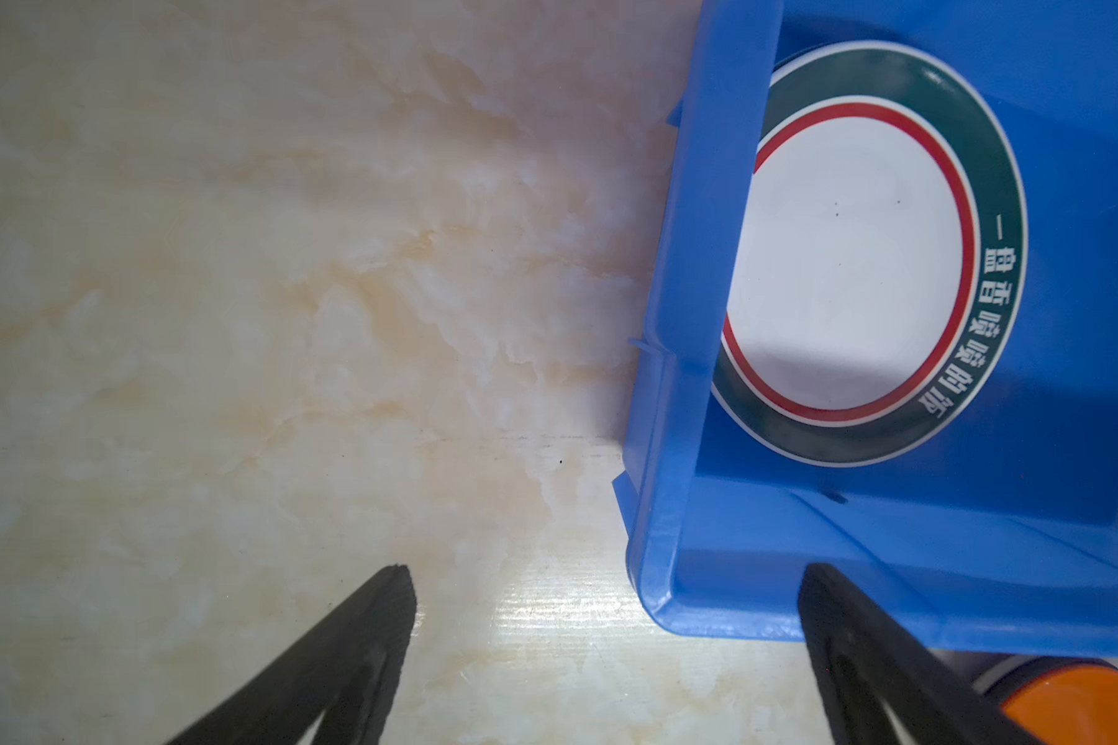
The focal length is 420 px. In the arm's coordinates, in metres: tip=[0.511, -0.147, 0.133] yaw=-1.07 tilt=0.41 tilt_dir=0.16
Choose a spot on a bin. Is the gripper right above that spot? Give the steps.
Bin: pixel (697, 257)
Going straight down, the gripper lands at: (562, 444)
Offset right in the image: about 0.034 m
Offset up in the image: about 0.076 m
Image right, in the arm's axes = (cos(yaw), sin(yaw)) = (cos(-1.07), sin(-1.07)) = (0.480, -0.877)
Image up, in the arm's axes = (-sin(yaw), cos(yaw)) = (0.877, 0.480)
Move = offset right * image right + offset up * image up = 0.034 * (0.480, -0.877) + 0.076 * (0.877, 0.480) = (0.083, 0.007) m
Goal = tip + move = (0.511, -0.147) + (0.083, 0.007) = (0.594, -0.140) m
Length of the move = sqrt(0.083^2 + 0.007^2) = 0.083 m
Lined up (within 0.02 m)? 0.083 >= 0.02, so no
